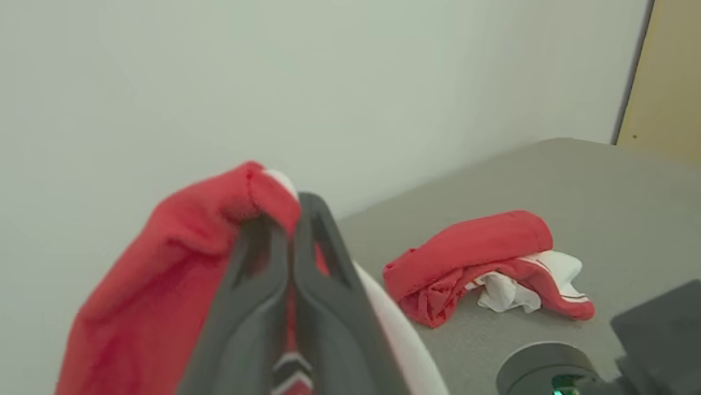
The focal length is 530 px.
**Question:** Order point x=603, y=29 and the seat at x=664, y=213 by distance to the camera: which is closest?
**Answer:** The seat at x=664, y=213.

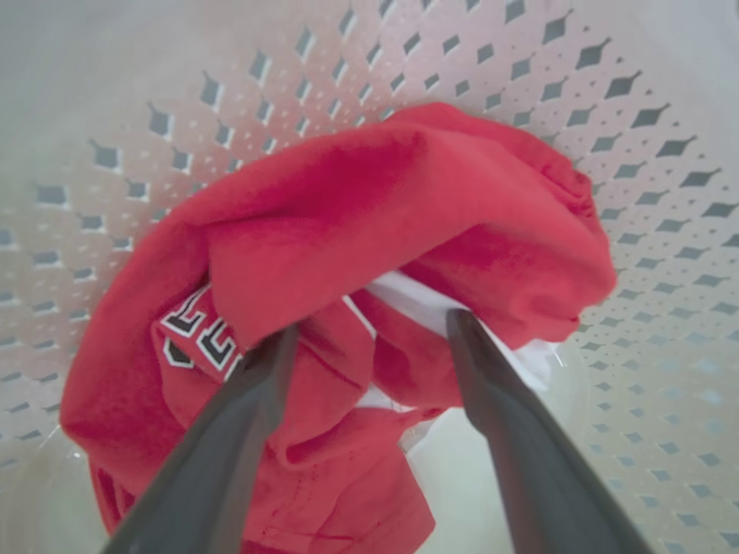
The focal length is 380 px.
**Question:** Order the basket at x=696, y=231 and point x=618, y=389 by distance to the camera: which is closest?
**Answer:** The basket at x=696, y=231.

